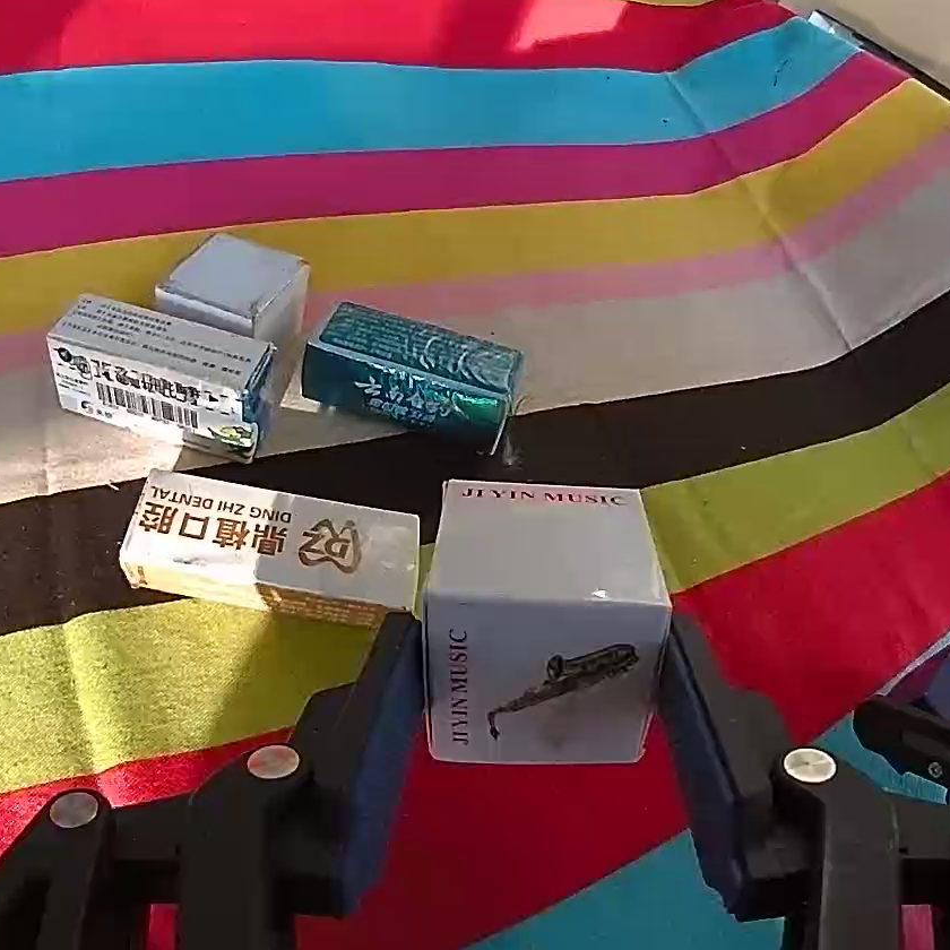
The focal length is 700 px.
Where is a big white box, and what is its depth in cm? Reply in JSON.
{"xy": [545, 596], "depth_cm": 10.4}
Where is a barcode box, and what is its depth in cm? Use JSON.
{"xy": [130, 366], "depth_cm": 17.9}
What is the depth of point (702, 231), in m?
0.381
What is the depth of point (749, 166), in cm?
39.8
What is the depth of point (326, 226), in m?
0.294
